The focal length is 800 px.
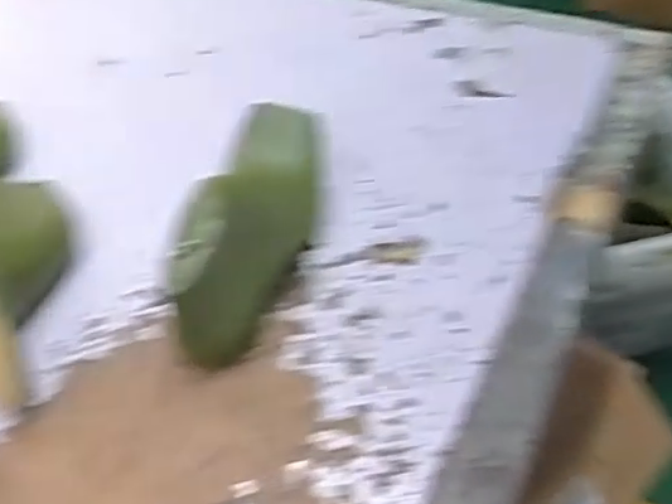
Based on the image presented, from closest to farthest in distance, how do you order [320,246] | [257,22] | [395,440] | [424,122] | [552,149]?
1. [395,440]
2. [320,246]
3. [552,149]
4. [424,122]
5. [257,22]

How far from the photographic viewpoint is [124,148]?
3.224 feet

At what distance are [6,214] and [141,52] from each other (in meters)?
0.487

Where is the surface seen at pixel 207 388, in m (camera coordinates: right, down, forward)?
(-0.084, 0.088, 0.511)

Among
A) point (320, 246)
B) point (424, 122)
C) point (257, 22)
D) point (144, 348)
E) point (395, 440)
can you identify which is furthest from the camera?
point (257, 22)

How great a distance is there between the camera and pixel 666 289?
151.9cm

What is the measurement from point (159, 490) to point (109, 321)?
0.143m

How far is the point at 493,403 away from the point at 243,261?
0.576 feet

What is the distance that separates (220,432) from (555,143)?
1.302 ft

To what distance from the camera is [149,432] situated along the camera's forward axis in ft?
1.596

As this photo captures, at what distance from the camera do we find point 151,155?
0.978 metres

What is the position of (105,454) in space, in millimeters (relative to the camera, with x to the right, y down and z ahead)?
(-141, 123, 474)

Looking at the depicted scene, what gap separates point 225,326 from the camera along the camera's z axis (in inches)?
19.97

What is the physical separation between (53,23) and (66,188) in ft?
0.687

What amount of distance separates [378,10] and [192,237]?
1.575 ft

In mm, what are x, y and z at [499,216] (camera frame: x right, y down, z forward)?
(141, -32, 725)

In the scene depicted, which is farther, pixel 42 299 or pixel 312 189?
pixel 312 189

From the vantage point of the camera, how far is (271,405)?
1.645 feet

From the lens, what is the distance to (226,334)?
0.510m

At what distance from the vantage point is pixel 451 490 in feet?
1.497

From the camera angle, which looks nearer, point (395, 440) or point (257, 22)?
point (395, 440)

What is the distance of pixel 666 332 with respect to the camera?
1.530m

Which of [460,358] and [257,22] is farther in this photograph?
[257,22]
